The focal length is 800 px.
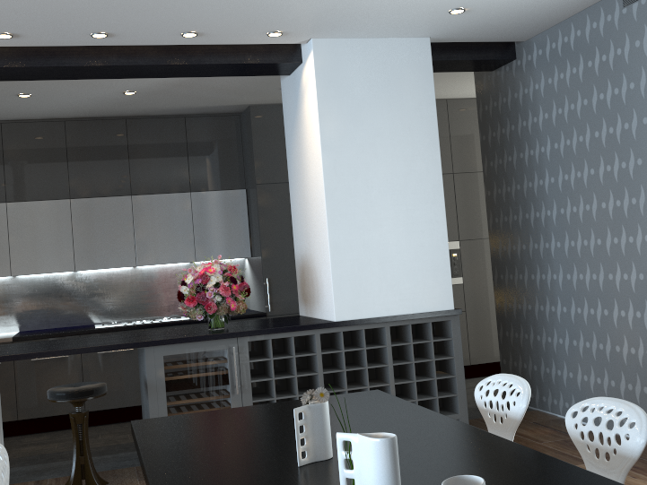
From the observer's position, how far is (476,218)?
28.2 ft

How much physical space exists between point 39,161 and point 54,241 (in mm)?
801

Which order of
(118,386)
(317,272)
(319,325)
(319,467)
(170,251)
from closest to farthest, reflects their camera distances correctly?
(319,467), (319,325), (317,272), (118,386), (170,251)

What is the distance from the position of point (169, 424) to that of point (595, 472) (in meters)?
1.73

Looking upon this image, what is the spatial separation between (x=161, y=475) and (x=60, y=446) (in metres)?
4.49

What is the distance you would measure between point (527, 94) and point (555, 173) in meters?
0.74

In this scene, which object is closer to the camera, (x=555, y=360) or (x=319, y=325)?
(x=319, y=325)

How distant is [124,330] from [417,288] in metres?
3.04

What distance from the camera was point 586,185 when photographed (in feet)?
19.0

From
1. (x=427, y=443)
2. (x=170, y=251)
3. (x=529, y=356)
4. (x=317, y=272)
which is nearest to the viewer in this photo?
(x=427, y=443)

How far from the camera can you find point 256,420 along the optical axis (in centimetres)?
340

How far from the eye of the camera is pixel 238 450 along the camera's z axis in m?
2.87

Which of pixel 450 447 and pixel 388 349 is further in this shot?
pixel 388 349

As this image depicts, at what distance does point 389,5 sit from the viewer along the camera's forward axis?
5161mm

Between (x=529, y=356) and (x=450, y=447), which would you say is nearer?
(x=450, y=447)

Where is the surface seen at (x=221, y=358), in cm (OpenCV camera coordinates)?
(-71, 80, 552)

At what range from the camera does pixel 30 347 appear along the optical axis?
5.54 meters

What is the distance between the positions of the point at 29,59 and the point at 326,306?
2.75 m

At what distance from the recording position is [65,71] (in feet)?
18.6

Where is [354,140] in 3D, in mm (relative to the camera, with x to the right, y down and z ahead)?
(222, -749, 5823)

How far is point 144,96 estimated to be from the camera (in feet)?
23.5

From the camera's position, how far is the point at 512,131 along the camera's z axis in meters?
6.70

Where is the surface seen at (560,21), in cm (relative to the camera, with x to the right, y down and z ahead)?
(174, -163, 591)
